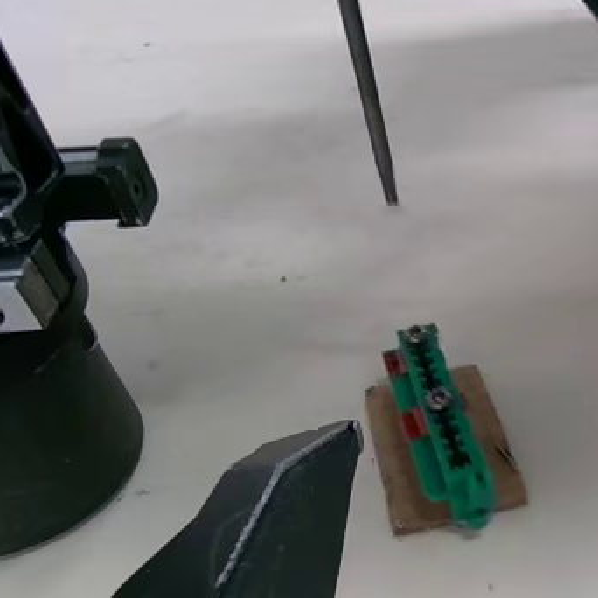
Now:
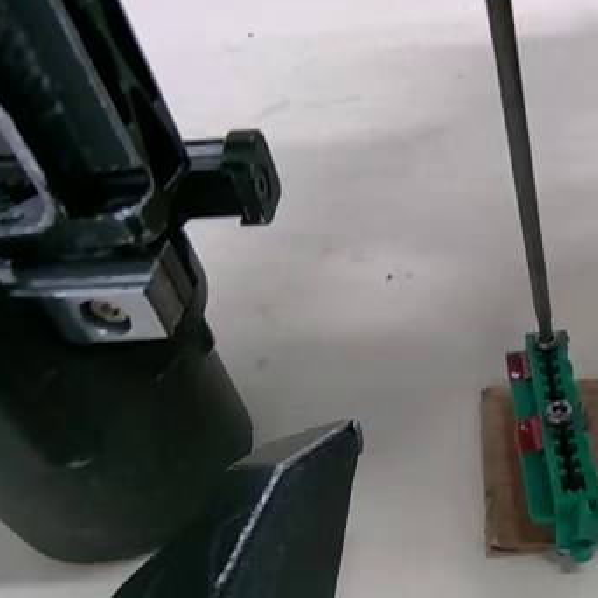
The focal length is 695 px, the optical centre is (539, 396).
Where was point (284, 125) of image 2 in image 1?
[178, 133]
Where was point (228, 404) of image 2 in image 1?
[115, 399]
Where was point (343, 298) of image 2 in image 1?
[236, 300]
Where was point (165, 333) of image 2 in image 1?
[39, 325]
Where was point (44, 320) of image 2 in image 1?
out of view
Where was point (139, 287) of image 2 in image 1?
[10, 282]
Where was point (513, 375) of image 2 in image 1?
[391, 371]
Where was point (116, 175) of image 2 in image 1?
out of view
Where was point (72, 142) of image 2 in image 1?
out of view
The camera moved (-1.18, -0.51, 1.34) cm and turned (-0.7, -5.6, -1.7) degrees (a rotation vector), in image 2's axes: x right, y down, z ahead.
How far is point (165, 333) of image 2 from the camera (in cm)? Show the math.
Match in image 1: (39, 325)
Lens distortion: too large to triangulate
Depth ≈ 9.3 cm
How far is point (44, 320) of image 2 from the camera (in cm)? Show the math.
Match in image 1: out of view, so can't triangulate
Depth ≈ 9.0 cm
